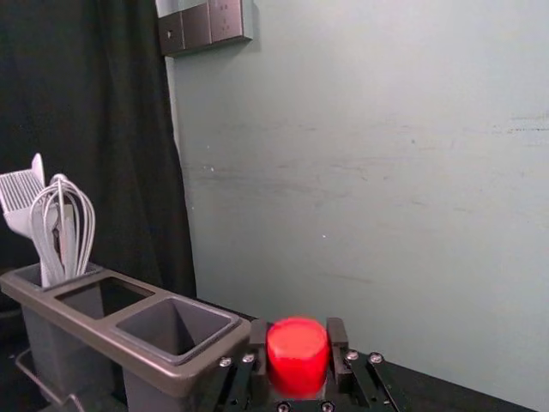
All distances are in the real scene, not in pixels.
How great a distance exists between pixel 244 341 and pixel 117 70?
859 millimetres

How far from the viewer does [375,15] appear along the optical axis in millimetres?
613

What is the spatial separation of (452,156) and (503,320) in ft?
1.032

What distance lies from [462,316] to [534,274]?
0.148 meters

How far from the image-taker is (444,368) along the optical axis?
0.690 m

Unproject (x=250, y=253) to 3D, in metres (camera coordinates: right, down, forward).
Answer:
(-0.064, 0.125, 0.903)

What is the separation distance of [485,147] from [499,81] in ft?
0.346

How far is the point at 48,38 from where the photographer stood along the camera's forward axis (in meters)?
0.734

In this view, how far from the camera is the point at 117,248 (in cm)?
93.2

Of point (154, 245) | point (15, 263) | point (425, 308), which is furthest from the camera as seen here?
point (154, 245)

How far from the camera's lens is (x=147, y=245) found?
979 millimetres

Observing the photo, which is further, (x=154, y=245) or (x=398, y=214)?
(x=154, y=245)

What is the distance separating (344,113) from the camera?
68.6 cm

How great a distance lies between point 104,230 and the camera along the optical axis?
89.4 centimetres

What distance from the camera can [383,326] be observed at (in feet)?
2.438

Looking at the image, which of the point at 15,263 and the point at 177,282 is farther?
the point at 177,282

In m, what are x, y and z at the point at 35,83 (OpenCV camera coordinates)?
(-0.521, -0.269, 0.731)
